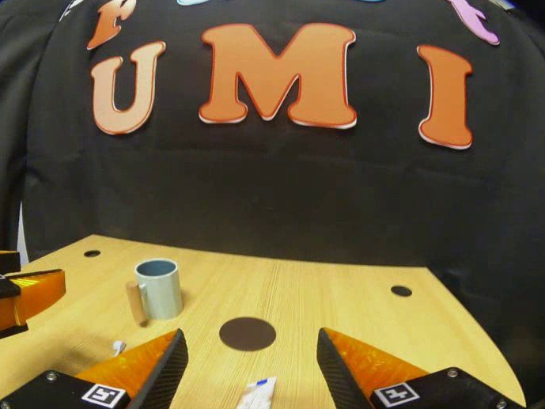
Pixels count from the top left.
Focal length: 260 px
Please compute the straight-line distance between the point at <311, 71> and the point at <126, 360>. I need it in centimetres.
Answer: 59.0 cm.
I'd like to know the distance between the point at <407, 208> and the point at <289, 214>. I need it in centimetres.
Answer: 28.4 cm.
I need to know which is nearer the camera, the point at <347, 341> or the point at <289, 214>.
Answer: The point at <347, 341>.
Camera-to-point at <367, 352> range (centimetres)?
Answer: 10.1 cm.
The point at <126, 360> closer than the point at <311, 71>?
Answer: Yep.
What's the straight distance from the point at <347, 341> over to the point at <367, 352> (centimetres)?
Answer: 1.6 cm.
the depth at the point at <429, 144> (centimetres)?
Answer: 47.5 cm.
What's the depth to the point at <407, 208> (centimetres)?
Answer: 53.4 cm.
